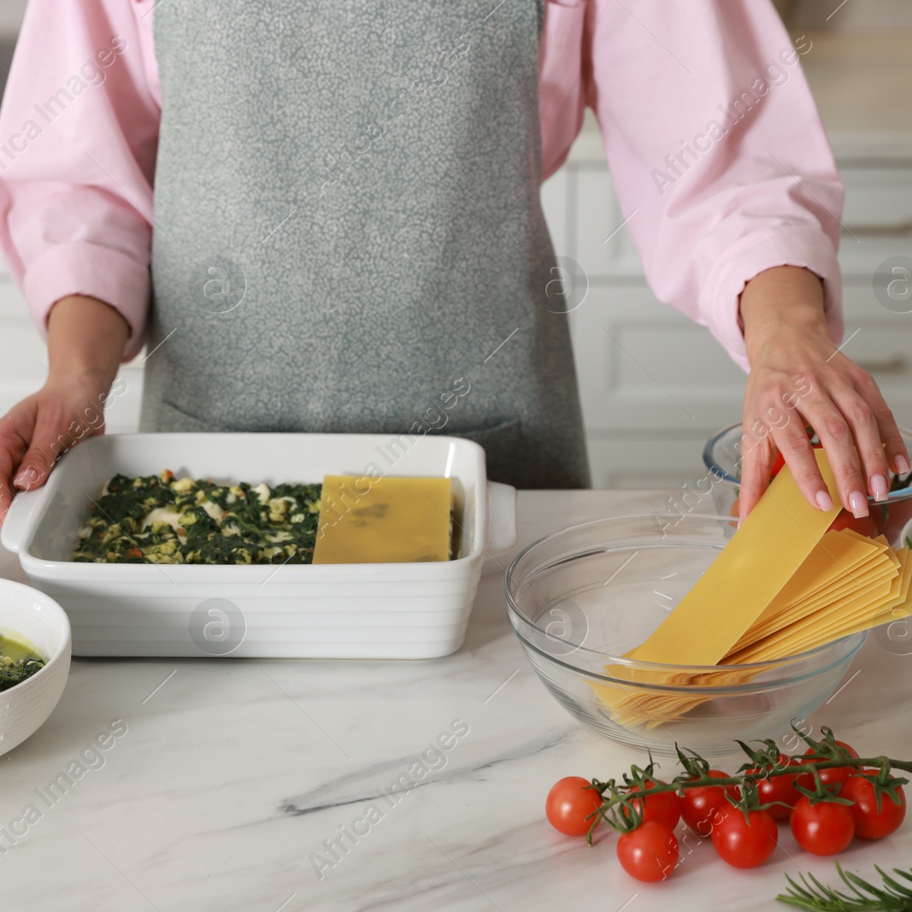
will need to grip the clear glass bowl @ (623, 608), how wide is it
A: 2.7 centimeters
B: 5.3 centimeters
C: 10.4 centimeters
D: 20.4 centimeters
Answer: D
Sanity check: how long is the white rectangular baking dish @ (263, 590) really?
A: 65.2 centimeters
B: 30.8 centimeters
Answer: B
